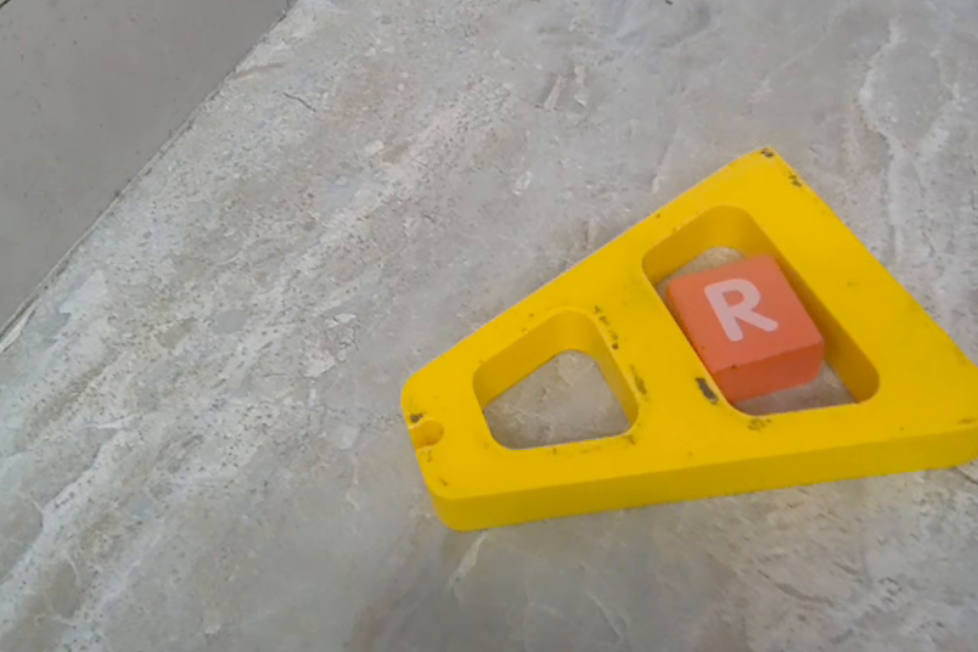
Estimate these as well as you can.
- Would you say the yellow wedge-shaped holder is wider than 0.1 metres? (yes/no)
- no
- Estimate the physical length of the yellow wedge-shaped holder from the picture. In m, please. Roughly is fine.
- 0.12 metres
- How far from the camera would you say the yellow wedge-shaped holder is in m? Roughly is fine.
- 0.18 metres
